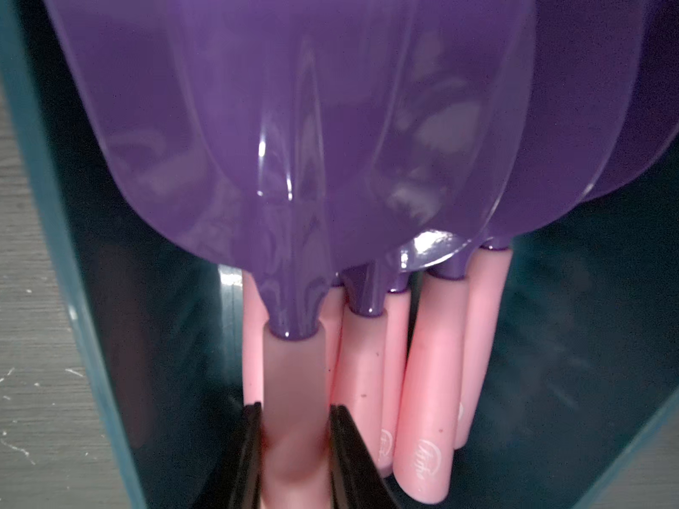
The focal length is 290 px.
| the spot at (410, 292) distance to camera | 125 mm. |
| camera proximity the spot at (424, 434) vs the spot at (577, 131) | The spot at (577, 131). |
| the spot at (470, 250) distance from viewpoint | 112 mm. |
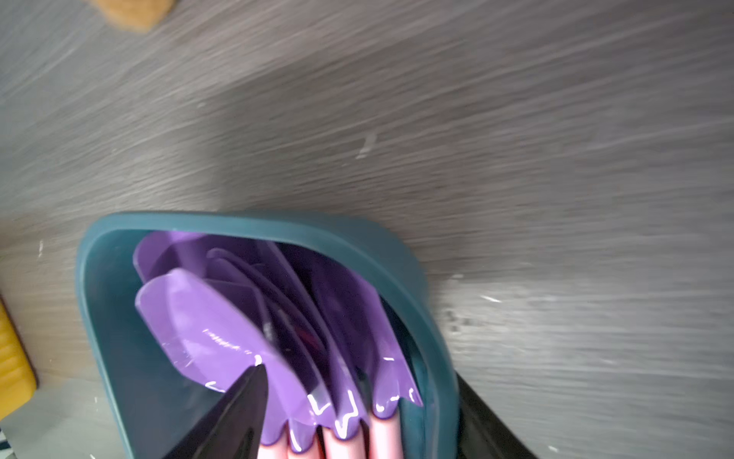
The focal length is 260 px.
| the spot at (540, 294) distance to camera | 113 mm. |
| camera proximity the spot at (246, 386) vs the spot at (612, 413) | The spot at (246, 386). |
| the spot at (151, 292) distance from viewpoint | 110 mm. |
